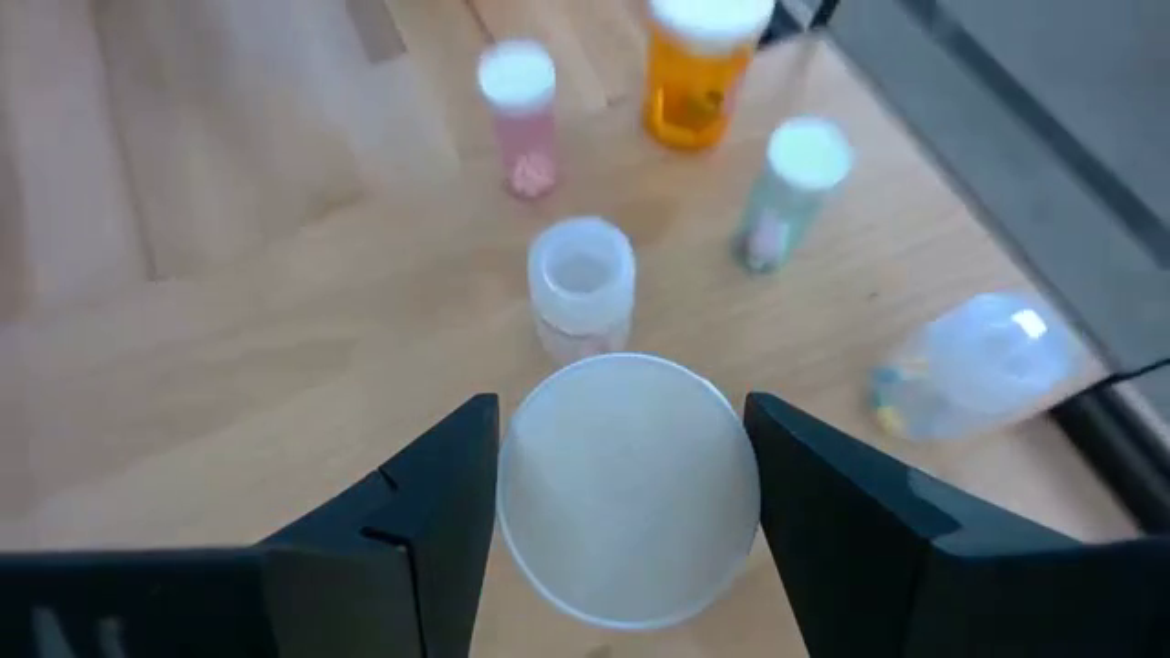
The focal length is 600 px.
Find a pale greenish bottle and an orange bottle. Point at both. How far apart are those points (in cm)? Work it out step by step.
Pale greenish bottle: pixel (810, 154), depth ≈ 18.3 cm
Orange bottle: pixel (704, 30), depth ≈ 19.8 cm
Difference in the image plane ≈ 5.4 cm
Depth difference = 19.8 - 18.3 = 1.5 cm
Total distance = √(difference in the image plane² + depth difference²) = √(5.4² + 1.5²) = 5.6 cm
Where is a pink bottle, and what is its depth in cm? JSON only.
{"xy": [518, 74], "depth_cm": 19.9}
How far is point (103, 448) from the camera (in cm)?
21.5
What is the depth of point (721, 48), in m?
0.20
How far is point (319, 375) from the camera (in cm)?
22.4
